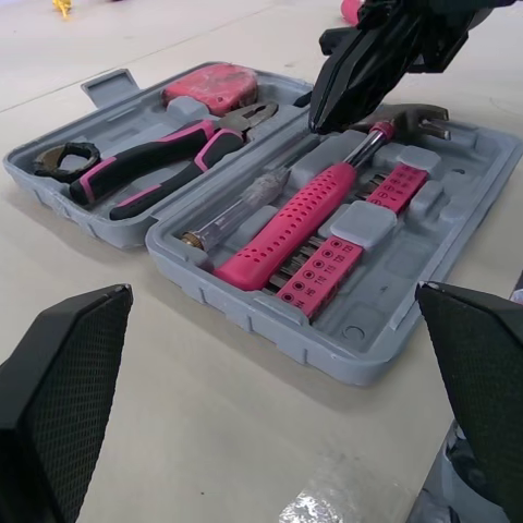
How far is it from the pink bit strip over to the pink-handled hammer?
3.2 cm
Grasp planning: width of the pink bit strip?
1.7 cm
What's the z-distance of the pink bit strip from the camera?
(A) 3.7 cm (B) 39.0 cm (C) 17.8 cm (D) 8.2 cm
C
